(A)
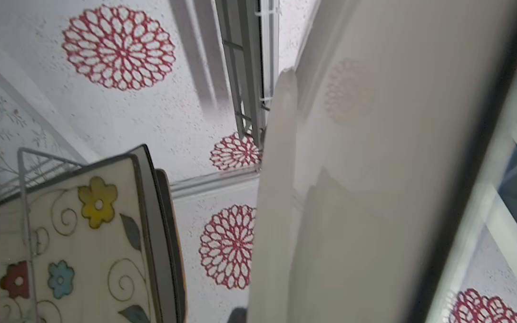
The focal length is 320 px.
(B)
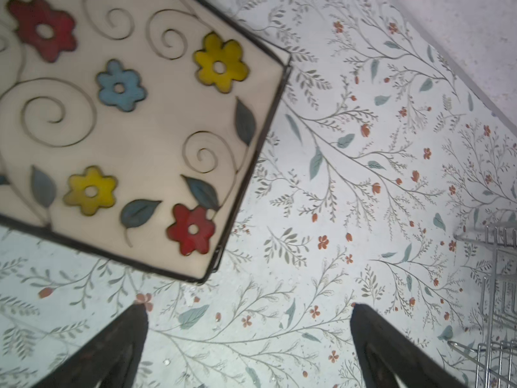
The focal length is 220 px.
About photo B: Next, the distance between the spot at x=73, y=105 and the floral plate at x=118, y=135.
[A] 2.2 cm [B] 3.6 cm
B
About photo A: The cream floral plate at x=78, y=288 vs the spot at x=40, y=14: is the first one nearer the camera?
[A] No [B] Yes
B
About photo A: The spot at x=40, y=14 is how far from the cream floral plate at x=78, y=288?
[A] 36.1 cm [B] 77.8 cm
A
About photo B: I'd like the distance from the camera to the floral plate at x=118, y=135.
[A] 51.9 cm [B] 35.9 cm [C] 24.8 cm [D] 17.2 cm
D
